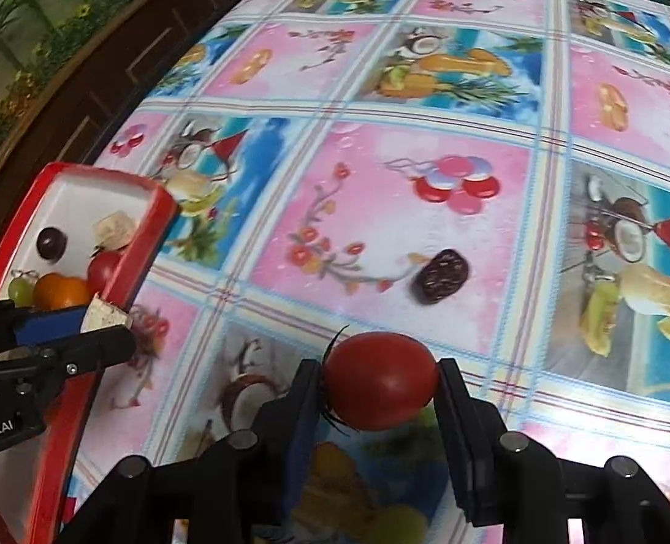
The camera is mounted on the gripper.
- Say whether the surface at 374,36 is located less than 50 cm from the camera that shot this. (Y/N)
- Y
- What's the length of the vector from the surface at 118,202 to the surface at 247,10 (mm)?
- 273 mm
